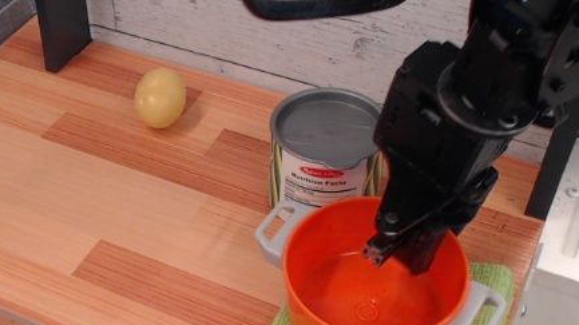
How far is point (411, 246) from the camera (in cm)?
37.4
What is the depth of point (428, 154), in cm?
35.0
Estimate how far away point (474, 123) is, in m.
0.315
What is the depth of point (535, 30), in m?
0.298
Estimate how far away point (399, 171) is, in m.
0.357
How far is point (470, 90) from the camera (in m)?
0.319
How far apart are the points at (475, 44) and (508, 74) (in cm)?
1.9
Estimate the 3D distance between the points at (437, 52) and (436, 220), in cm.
7.3
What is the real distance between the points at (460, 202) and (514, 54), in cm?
11.5
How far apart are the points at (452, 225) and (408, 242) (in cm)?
4.5
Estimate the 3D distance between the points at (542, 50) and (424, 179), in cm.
8.1
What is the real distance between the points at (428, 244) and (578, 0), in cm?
13.5
